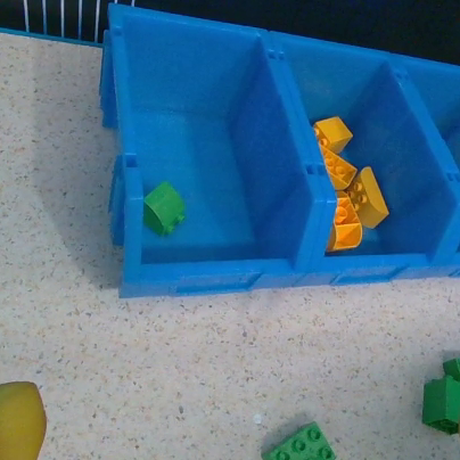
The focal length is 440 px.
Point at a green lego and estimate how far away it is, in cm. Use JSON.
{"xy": [444, 394], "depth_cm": 39.7}
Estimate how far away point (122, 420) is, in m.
0.327
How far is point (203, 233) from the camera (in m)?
0.427
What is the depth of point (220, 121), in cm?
50.4
